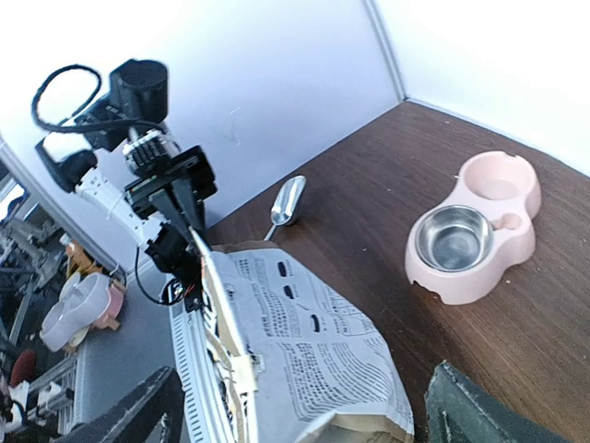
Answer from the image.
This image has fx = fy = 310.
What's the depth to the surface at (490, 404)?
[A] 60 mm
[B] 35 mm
A
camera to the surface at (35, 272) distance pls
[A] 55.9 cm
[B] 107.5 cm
B
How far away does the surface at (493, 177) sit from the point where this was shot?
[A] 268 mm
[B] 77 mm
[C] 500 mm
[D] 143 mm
C
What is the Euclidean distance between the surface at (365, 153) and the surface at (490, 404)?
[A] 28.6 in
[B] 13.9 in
A
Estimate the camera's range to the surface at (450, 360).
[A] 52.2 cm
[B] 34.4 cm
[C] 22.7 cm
B
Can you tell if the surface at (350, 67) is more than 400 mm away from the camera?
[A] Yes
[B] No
A
